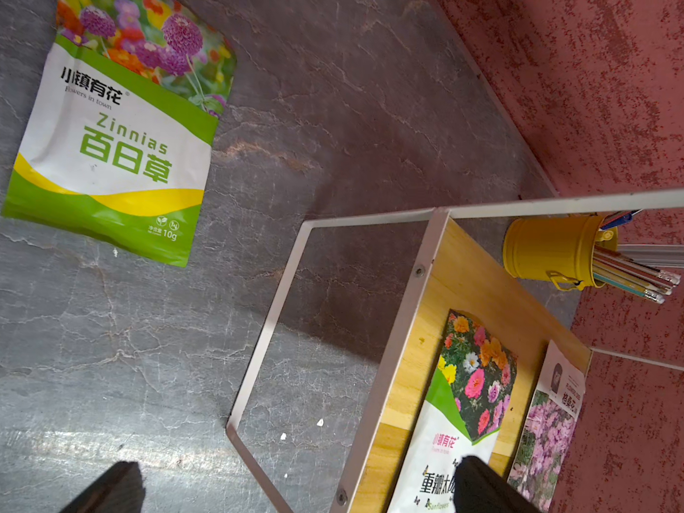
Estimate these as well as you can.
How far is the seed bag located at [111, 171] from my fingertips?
~23.0 cm
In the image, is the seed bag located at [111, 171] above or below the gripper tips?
above
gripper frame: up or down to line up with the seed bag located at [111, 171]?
up
